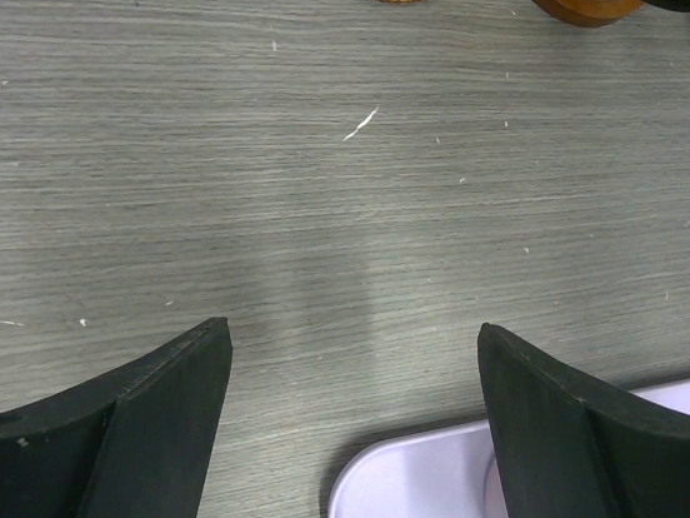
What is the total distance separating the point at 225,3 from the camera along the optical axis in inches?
9.31

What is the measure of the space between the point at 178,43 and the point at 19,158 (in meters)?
0.086

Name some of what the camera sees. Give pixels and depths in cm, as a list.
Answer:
- dark brown coaster (571, 0): 26.9 cm
- lavender tray (459, 511): 25.0 cm

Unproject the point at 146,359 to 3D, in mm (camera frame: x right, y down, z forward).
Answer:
(-44, 22, 109)

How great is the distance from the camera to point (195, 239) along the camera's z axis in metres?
0.229

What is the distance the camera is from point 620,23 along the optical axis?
0.291 m

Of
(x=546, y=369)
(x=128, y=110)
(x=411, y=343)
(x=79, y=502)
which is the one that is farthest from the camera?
(x=411, y=343)

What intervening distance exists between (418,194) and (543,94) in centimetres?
9.7

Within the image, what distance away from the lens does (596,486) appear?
0.073m

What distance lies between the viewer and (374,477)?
0.239 meters

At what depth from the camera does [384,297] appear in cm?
24.9

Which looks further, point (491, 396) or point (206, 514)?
point (206, 514)

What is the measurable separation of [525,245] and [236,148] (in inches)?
6.37

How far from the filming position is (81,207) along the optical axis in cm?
21.8

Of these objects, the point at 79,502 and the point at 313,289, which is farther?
the point at 313,289

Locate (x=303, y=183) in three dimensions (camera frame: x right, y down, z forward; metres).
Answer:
(-0.020, -0.037, 0.242)

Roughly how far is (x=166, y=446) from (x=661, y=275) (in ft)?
0.987

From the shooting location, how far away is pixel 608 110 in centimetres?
28.6
